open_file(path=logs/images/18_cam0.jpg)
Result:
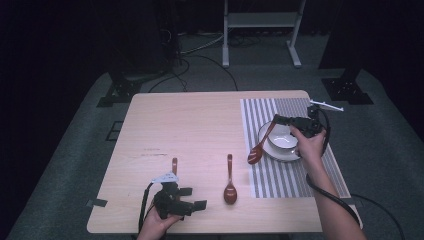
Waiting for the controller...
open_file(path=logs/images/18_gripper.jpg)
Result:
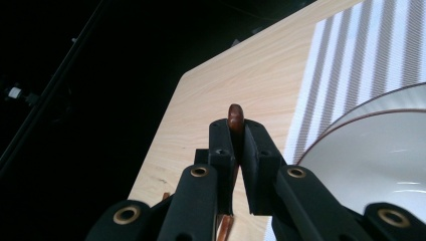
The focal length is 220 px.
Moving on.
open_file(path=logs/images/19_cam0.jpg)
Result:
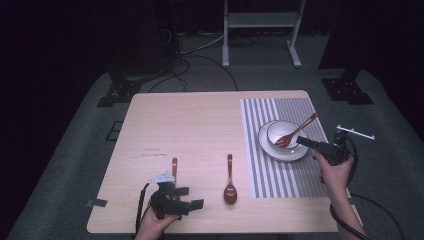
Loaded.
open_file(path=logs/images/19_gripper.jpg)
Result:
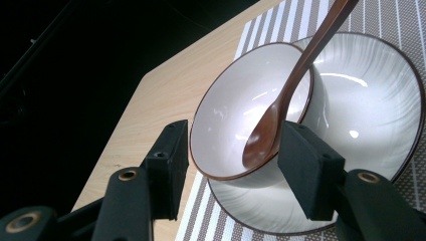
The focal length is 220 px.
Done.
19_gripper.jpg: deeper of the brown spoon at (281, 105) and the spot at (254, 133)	the spot at (254, 133)
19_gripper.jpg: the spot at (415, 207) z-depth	124 millimeters
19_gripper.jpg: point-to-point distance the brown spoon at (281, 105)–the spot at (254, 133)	37 millimeters
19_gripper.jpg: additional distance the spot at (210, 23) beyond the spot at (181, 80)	1065 millimeters
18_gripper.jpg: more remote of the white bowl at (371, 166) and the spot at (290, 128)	the spot at (290, 128)
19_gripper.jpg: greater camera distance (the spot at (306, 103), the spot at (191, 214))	the spot at (191, 214)
